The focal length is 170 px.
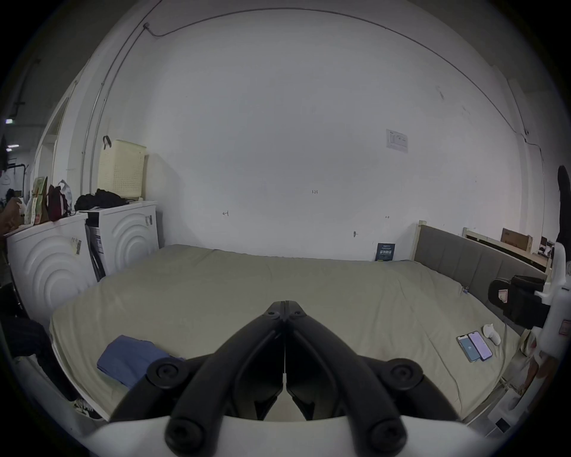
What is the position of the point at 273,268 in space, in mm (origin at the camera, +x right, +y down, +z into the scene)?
(-70, 228, 953)

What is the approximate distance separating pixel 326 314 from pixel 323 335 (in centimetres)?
59.4

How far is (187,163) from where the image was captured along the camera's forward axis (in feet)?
3.77

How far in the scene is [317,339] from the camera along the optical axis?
0.213 feet

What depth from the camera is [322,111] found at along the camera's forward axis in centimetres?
104.6

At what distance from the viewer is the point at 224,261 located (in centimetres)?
98.0

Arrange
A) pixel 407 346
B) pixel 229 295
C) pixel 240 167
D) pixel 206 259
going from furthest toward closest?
pixel 240 167, pixel 206 259, pixel 229 295, pixel 407 346

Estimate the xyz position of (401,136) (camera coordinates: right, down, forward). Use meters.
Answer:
(0.959, -0.773, 1.052)

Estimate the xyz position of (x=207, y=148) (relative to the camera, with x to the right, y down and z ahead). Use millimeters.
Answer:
(-607, -624, 1125)

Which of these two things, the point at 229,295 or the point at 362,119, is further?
the point at 362,119

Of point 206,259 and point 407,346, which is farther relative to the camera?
point 206,259

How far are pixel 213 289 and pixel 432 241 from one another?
145.1 cm

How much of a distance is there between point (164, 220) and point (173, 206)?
0.543 ft

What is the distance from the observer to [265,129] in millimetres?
1091

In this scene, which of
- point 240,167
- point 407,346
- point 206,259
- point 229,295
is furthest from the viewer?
point 240,167

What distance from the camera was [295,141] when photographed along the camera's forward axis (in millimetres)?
1107

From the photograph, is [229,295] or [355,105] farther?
[355,105]

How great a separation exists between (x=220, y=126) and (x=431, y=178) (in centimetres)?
184.8

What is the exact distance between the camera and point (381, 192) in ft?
3.81

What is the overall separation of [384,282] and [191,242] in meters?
1.44

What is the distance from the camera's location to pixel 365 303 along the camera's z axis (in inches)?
25.23

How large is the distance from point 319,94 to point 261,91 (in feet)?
1.47

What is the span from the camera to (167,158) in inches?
44.87
